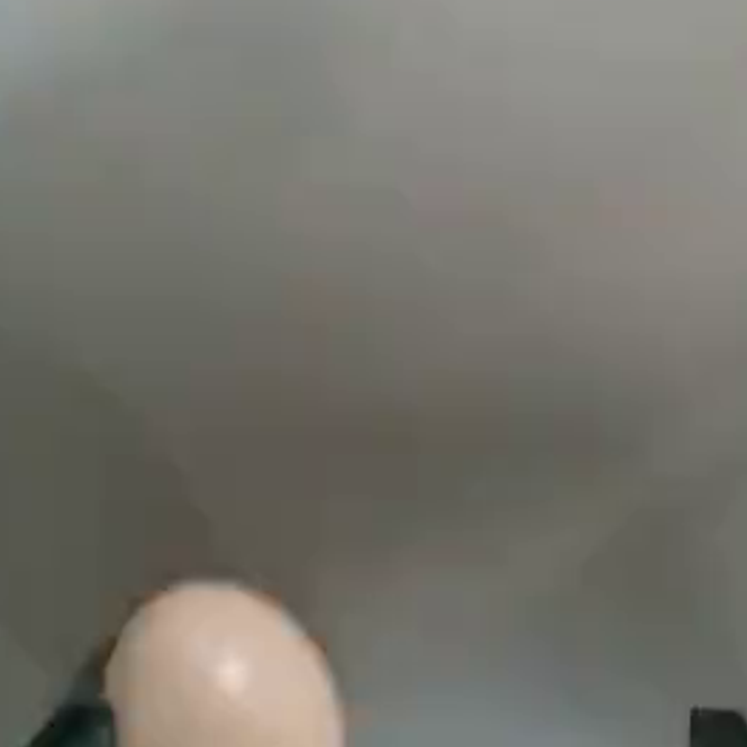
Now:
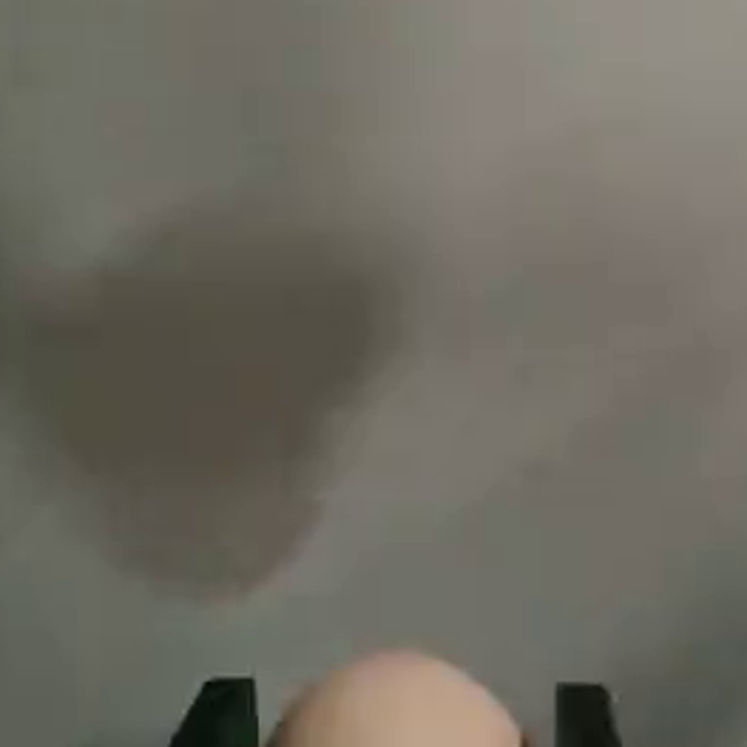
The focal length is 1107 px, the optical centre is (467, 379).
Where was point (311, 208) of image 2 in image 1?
[264, 266]
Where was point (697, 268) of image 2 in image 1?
[594, 309]
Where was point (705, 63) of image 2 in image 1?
[588, 142]
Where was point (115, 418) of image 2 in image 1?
[109, 437]
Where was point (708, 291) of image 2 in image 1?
[606, 328]
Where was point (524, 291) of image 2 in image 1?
[445, 330]
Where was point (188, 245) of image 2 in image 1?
[166, 297]
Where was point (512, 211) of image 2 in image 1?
[431, 265]
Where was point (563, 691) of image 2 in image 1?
on the gripper
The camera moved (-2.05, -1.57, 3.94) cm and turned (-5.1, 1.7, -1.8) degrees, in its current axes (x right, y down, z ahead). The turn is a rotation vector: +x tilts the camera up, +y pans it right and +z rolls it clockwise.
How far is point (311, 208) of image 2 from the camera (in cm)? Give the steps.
Match in image 1: (264, 266)
Lens distortion: small
With the camera's turn undone = (264, 266) rotated by (5.1, -1.7, 1.8) degrees = (232, 157)
Parallax in x = 232 − 311 = -79 px
Pixels from centre = 232 − 467 = -235 px
Depth = (focal length × move right − pixels from centre × move ahead) / parallax = (1107 × (-2.05) − (-235) × 3.94) / (-79) = (-2269.35 − (-925.9)) / (-79) = -1343.45 / (-79) = 17.0 cm
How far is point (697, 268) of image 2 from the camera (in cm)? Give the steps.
Match in image 1: (594, 309)
Lens distortion: small
With the camera's turn undone = (594, 309) rotated by (5.1, -1.7, 1.8) degrees = (566, 213)
Parallax in x = 566 − 697 = -131 px
Pixels from centre = 566 − 467 = 99 px
Depth = (focal length × move right − pixels from centre × move ahead) / parallax = (1107 × (-2.05) − 99 × 3.94) / (-131) = (-2269.35 − 390.06) / (-131) = -2659.41 / (-131) = 20.3 cm
